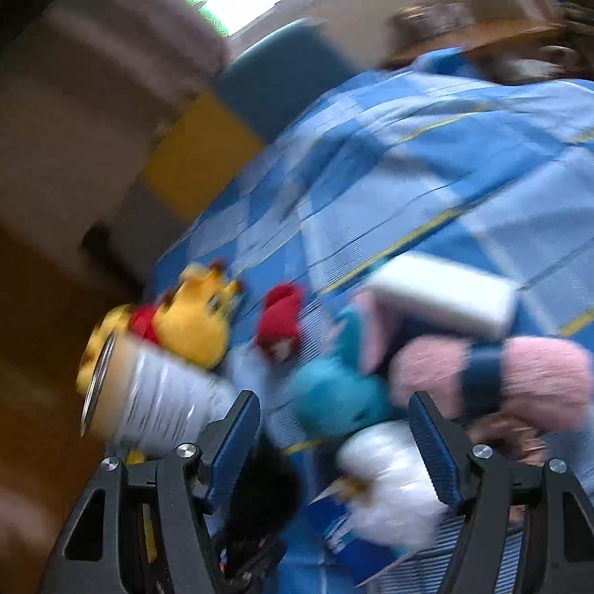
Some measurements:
Measured against the pink fluffy roll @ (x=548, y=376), the small red plush @ (x=277, y=337) falls to the left in the image.
direction to move the pink fluffy roll to reach the teal plush @ (x=335, y=400), left or right: left
depth from camera, the pink fluffy roll vs the small red plush @ (x=277, y=337): closer
